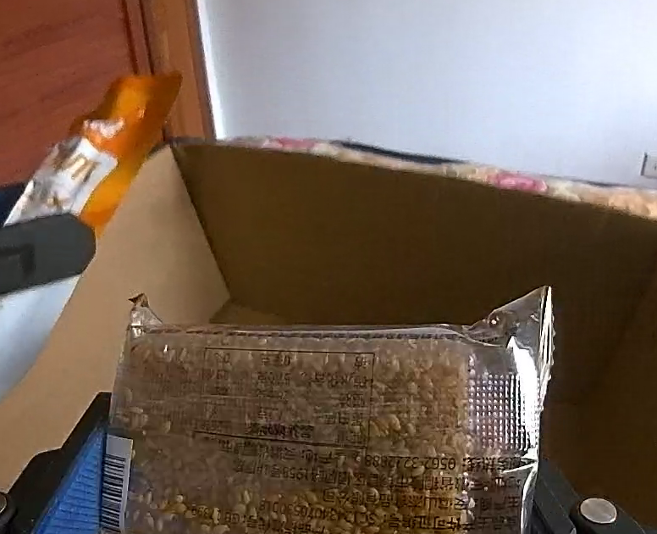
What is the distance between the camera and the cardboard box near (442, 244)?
28.1 centimetres.
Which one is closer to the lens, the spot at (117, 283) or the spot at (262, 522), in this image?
The spot at (262, 522).
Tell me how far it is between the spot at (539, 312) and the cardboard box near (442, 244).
19.5 centimetres.
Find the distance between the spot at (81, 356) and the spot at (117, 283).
4.8 centimetres.
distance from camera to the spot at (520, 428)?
7.8 centimetres.
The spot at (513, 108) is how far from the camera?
173.5 centimetres.
